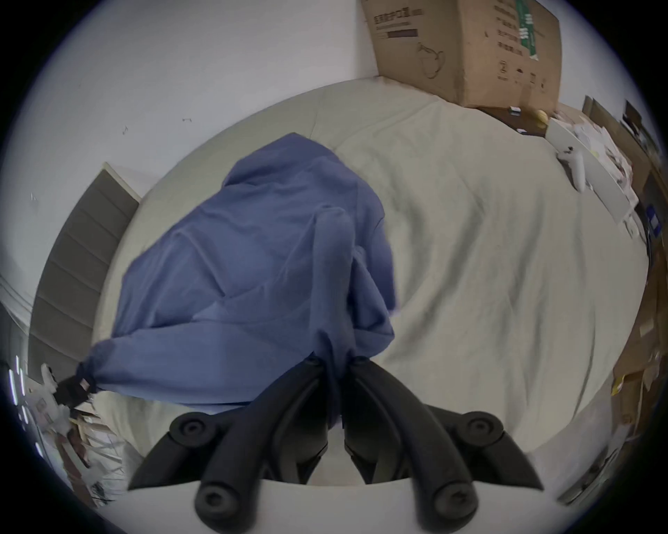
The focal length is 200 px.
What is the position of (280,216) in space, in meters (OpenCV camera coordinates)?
(-0.066, -0.062, 0.233)

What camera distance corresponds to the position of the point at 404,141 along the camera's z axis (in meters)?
0.263

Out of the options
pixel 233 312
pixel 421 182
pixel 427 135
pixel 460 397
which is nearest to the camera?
pixel 460 397

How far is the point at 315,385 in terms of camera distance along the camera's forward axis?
0.072 meters

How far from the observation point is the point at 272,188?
25.7cm

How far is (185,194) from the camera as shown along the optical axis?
0.419 m

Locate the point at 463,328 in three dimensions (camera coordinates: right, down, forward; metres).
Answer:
(0.107, 0.050, 0.135)

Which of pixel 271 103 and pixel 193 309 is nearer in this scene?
pixel 193 309

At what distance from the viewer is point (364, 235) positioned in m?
0.188

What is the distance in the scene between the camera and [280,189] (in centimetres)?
25.2

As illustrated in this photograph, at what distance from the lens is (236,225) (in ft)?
0.804

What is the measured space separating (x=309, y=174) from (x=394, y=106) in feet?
1.047

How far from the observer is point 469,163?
0.698 ft

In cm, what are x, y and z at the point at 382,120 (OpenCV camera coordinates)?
(9.7, -29.6, 31.8)

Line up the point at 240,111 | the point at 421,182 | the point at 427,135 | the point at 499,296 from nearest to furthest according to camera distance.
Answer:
the point at 499,296, the point at 421,182, the point at 427,135, the point at 240,111

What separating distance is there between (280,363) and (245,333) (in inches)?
1.86

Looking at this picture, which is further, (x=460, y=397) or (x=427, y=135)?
(x=427, y=135)

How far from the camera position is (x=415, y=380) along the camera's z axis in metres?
0.128

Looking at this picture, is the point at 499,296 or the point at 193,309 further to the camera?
the point at 193,309

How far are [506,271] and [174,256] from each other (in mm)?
443

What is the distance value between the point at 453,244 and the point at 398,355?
115 millimetres

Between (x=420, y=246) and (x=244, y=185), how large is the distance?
26.3 centimetres
